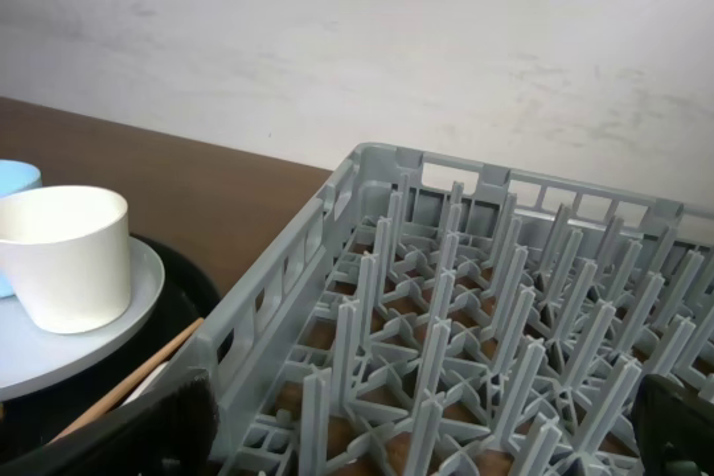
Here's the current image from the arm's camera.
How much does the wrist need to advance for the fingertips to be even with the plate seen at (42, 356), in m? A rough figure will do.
It's 0.15 m.
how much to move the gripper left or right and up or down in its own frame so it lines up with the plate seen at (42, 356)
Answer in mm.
It's 249 mm to the left and 116 mm down in the gripper's frame.
